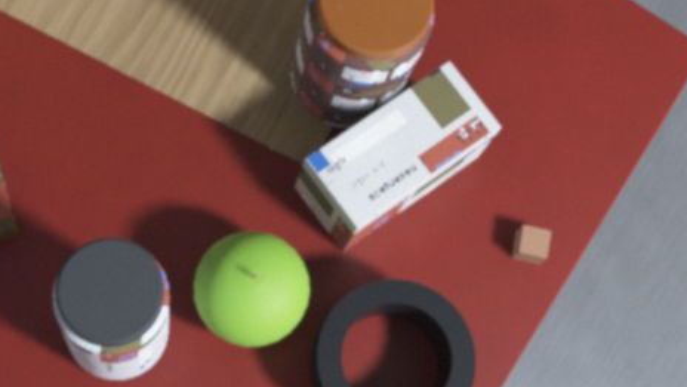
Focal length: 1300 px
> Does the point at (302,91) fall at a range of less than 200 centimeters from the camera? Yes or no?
Yes
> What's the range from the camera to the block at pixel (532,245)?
94.5 centimeters
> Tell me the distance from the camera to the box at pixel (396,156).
89.4 centimeters
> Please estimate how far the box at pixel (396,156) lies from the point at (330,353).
14.2 centimeters
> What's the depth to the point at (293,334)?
92.4 centimeters
